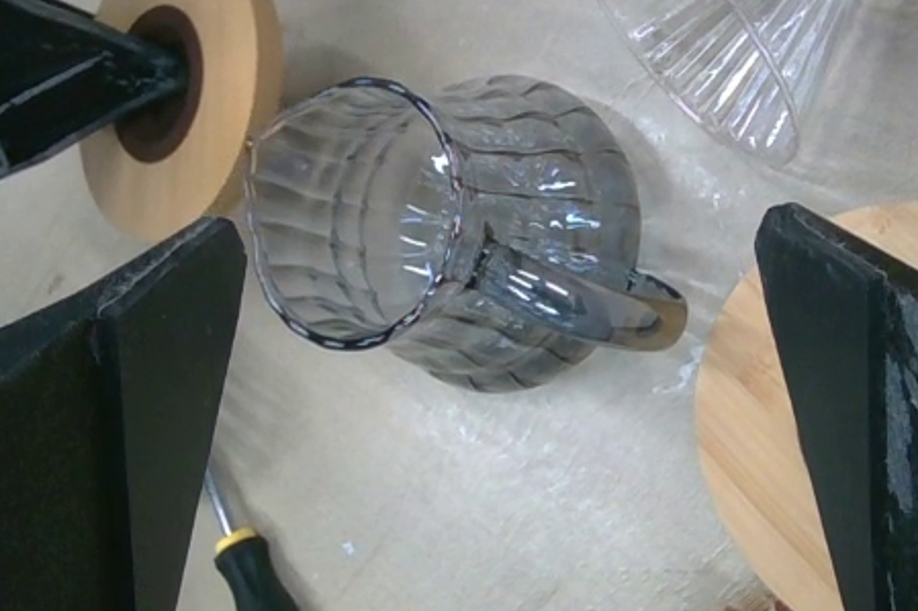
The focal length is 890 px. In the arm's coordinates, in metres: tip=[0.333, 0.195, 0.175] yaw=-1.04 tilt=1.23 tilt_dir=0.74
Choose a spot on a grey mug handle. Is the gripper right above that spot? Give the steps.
Grey mug handle: at (638, 317)
Going straight down, the gripper lands at: (718, 408)
Offset right in the image ≈ -0.006 m
Offset up in the image ≈ 0.020 m
Image right, in the arm's axes = (cos(yaw), sin(yaw)) = (cos(-1.04), sin(-1.04)) = (0.506, -0.862)
Image up, in the arm's axes = (-sin(yaw), cos(yaw)) = (0.862, 0.506)
Move = offset right × image right + offset up × image up = -0.006 × (0.506, -0.862) + 0.020 × (0.862, 0.506) = (0.014, 0.015) m
New position = tip + move = (0.333, 0.195) + (0.014, 0.015) = (0.347, 0.210) m
Length of the move = √(0.014² + 0.015²) = 0.021 m
Lined up (within 0.02 m)? 0.021 ≥ 0.02, so no
